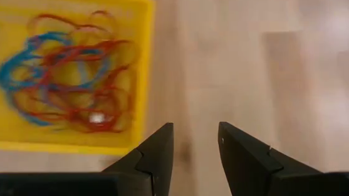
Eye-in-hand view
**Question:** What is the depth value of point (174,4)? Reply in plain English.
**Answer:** 0.215 metres from the camera.

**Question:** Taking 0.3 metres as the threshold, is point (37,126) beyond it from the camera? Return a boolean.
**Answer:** false

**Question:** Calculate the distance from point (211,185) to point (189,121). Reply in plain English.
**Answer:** My estimate is 0.064 metres.

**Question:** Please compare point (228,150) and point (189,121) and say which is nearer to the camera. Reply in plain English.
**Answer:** Point (228,150) is nearer the lens.

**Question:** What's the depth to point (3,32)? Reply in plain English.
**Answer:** Roughly 0.186 metres from the viewpoint.

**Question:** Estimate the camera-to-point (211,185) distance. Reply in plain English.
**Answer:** Point (211,185) sits about 0.190 metres away.

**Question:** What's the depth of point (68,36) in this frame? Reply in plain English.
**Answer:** About 0.188 metres from the camera.

